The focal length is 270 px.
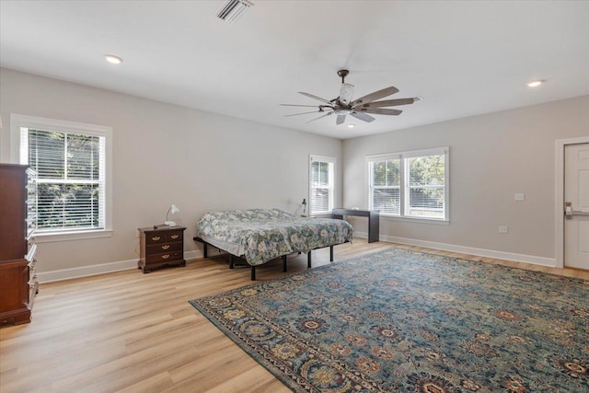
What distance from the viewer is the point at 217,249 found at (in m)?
5.25

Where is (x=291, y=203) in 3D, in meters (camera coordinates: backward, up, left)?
(-6.59, -0.18, 0.08)

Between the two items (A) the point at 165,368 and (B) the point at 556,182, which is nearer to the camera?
(A) the point at 165,368

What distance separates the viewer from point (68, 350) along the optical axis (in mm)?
2098

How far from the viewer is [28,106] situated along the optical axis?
3.55 m

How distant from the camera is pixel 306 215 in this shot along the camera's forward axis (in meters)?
6.57

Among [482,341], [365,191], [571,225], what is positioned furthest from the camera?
[365,191]

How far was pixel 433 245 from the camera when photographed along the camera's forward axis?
5961mm

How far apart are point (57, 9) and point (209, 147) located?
9.90 ft

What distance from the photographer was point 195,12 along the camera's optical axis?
2307 mm

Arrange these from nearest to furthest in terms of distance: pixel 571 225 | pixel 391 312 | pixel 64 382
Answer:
pixel 64 382
pixel 391 312
pixel 571 225

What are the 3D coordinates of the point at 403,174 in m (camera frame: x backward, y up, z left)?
(-6.48, 0.53, -2.62)

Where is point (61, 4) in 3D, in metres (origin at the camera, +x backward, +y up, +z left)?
(-2.23, 1.59, 1.93)

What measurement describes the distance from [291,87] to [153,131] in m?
2.46

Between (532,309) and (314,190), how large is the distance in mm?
4965

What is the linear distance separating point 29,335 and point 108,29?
2.83 metres

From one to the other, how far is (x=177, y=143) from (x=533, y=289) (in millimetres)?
5715

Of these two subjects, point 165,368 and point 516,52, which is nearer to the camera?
point 165,368

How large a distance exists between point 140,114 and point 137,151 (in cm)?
61

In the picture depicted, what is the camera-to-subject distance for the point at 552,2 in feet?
7.10

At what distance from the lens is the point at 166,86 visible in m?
3.96

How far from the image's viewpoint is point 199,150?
5.09m
